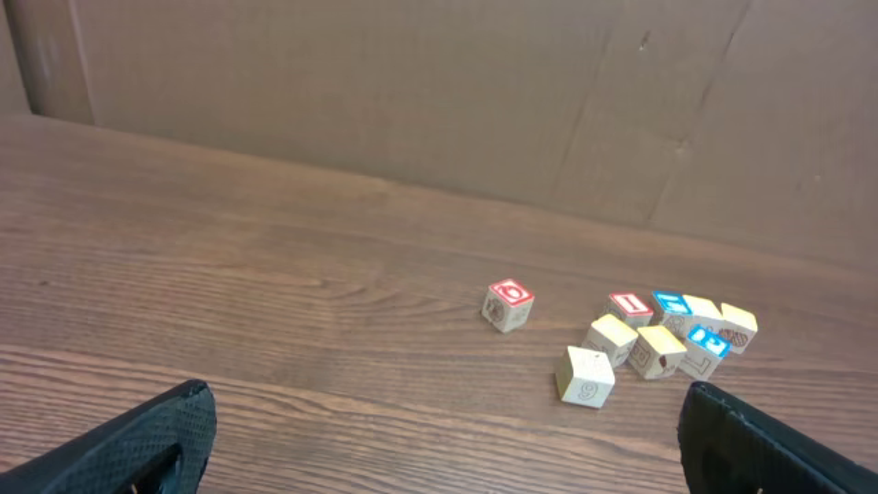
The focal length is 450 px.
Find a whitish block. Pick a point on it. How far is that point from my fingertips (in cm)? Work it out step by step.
Where the fingertips would meet: at (435, 406), depth ≈ 9.5 cm
Whitish block: at (587, 376), depth ≈ 31.2 cm
Forward = object depth - fingertip depth = 31.2 - 9.5 = 21.7 cm
Right of the fingertips ≈ 10.5 cm
Down from the fingertips ≈ 5.6 cm
Straight-line distance = √(forward² + right² + down²) = √(21.7² + 10.5² + 5.6²) = 24.7 cm
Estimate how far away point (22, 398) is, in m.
0.253
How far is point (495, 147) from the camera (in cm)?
58.6
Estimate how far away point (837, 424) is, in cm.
35.9
